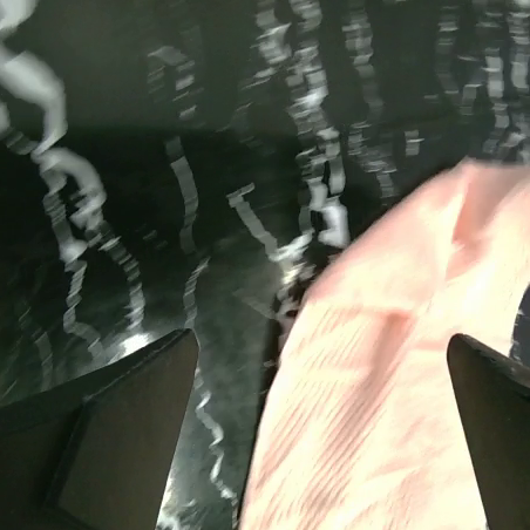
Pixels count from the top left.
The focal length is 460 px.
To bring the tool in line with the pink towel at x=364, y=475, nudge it right.
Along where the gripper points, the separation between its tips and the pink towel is 1.6 centimeters.
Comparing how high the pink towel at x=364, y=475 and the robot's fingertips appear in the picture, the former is lower.
